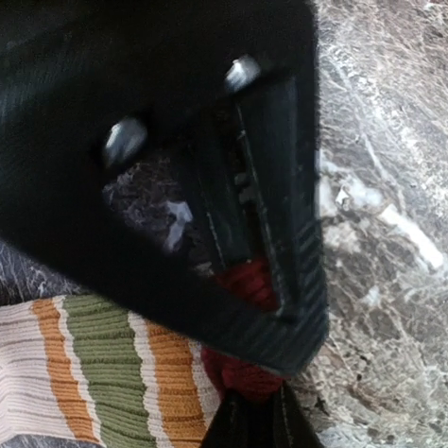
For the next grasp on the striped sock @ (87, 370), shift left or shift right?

Left.

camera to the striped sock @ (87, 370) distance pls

10.7 cm.

